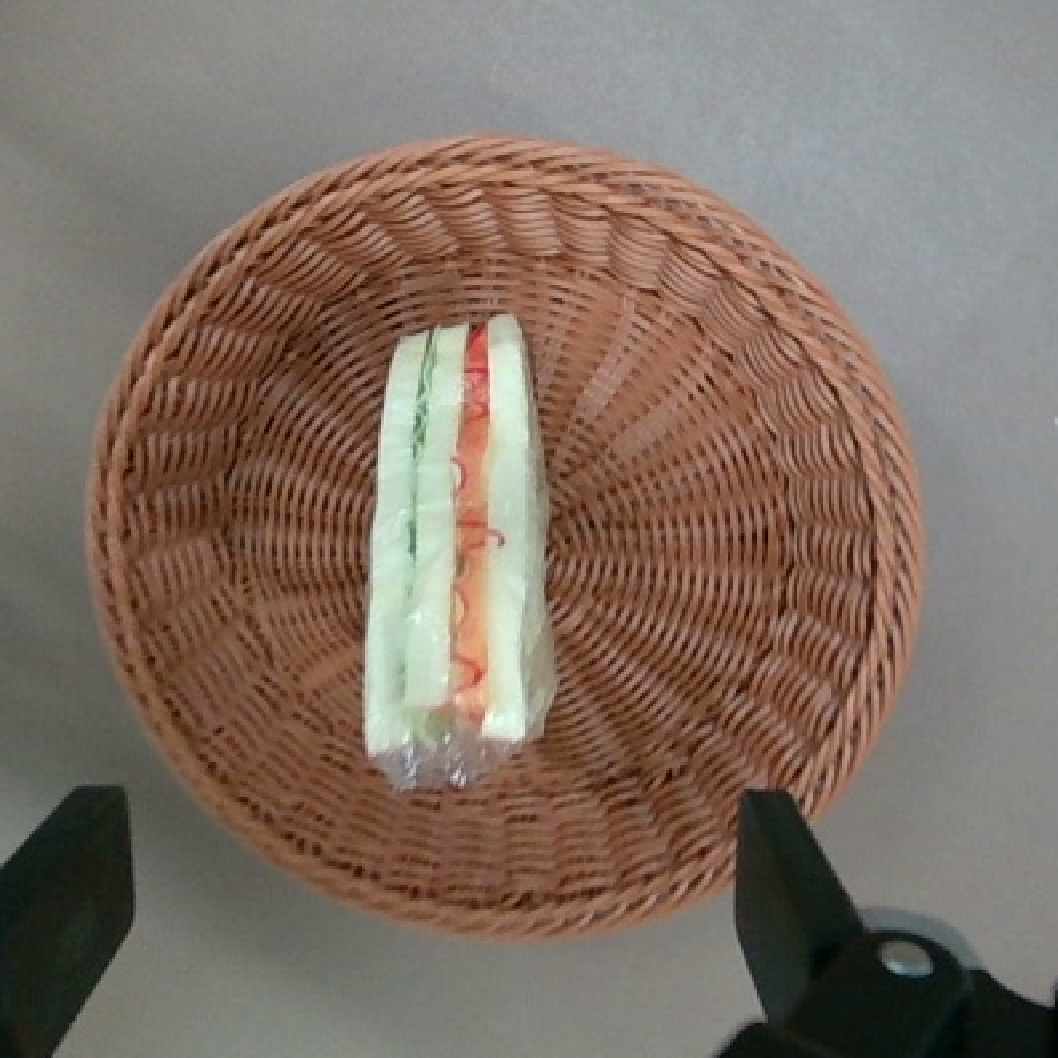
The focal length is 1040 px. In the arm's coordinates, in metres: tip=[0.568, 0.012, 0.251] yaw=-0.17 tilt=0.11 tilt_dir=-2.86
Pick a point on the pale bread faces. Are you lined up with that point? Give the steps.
Pale bread faces: pixel (451, 550)
Where the gripper would land: (529, 527)
Error right in the image: about -0.023 m
Error up in the image: about -0.004 m
Image right, in the arm's axes = (cos(yaw), sin(yaw)) = (cos(-0.17), sin(-0.17)) = (0.986, -0.169)
Image up, in the arm's axes = (-sin(yaw), cos(yaw)) = (0.169, 0.986)
Move = error right * image right + error up * image up = -0.023 * (0.986, -0.169) + (-0.004) * (0.169, 0.986) = (-0.023, 0.000) m
Target = tip + move = (0.568, 0.012) + (-0.023, 0.000) = (0.545, 0.012) m
Distance to move = sqrt((-0.023)^2 + 0.000^2) = 0.023 m
Lined up (within 0.02 m)? 0.023 >= 0.02, so no
